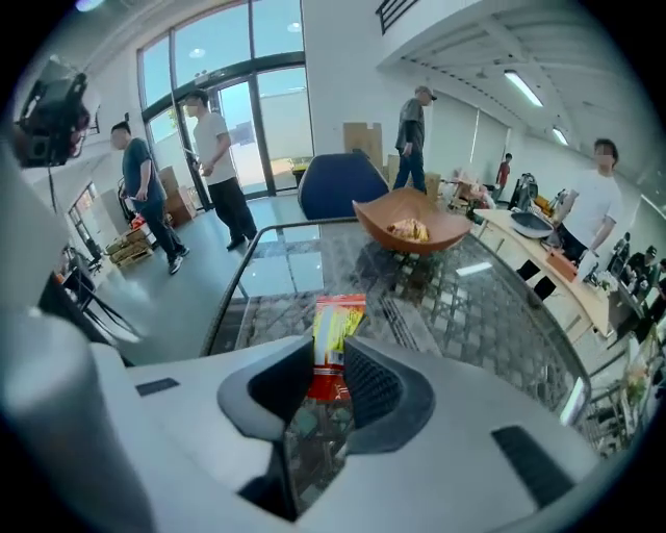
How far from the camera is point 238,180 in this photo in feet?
9.296

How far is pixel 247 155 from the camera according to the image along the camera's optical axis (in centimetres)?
255.4

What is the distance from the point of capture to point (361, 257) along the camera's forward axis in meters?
0.339

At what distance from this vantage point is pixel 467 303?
0.228 metres

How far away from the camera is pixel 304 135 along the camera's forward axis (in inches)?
99.03

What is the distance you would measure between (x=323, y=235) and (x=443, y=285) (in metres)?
0.303

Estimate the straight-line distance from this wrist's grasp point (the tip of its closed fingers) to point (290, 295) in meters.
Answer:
0.172

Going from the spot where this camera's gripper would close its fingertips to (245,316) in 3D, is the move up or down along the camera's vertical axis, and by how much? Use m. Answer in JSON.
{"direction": "down", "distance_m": 0.035}

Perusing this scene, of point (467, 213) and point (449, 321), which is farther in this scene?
point (467, 213)

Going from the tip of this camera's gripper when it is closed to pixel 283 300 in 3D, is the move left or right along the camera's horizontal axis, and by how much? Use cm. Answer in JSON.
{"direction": "left", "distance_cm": 7.6}

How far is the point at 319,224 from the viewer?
45.7 centimetres

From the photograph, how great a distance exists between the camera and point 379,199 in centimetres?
39.5

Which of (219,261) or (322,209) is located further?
(219,261)

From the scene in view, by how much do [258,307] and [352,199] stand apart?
0.694 metres

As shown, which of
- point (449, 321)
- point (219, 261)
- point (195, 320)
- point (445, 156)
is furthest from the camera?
point (445, 156)

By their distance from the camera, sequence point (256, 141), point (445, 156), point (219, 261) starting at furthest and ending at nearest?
point (445, 156) → point (256, 141) → point (219, 261)

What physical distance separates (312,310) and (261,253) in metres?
0.207

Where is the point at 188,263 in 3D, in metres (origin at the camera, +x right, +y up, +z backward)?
(-1.735, -0.015, -1.513)

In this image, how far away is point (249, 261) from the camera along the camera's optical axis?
334 millimetres

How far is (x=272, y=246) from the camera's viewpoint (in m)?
0.380

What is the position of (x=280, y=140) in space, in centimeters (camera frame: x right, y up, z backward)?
(-100.0, 236.0, -249.7)

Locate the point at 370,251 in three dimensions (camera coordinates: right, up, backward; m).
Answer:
(0.089, 0.026, -0.356)

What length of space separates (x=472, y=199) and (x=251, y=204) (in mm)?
4636

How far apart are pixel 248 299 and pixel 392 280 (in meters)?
0.266

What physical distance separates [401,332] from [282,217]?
236.9 centimetres

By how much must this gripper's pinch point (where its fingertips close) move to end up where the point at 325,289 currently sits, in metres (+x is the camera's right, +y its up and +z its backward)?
(-0.006, 0.005, -0.166)

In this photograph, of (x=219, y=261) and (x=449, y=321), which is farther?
(x=219, y=261)
